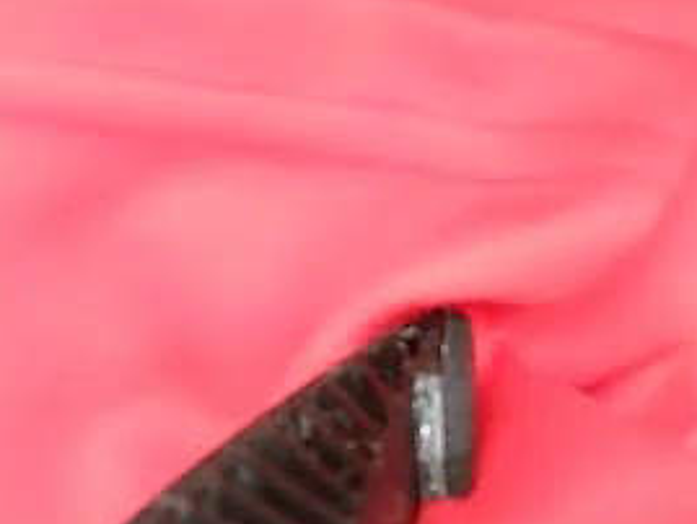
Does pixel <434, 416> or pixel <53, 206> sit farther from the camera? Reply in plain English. Of pixel <434, 416> and pixel <53, 206>, the one sitting further away is pixel <53, 206>.
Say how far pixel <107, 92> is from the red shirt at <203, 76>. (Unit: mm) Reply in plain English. Measured in 3D, the distance from pixel <107, 92> to the red shirt at <203, 76> is 13mm.
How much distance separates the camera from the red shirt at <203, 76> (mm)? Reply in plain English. The photo places the red shirt at <203, 76> at a depth of 145mm.
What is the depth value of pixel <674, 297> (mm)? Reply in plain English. From the lens, pixel <674, 297> is about 139mm away.
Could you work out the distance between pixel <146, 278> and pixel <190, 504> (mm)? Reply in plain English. The direct distance between pixel <146, 278> and pixel <190, 504> works out to 60mm.
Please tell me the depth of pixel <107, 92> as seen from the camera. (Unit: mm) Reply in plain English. In this image, the depth of pixel <107, 92> is roughly 150mm.
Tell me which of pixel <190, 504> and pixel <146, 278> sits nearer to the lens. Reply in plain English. Of pixel <190, 504> and pixel <146, 278>, nearest the camera position is pixel <190, 504>.
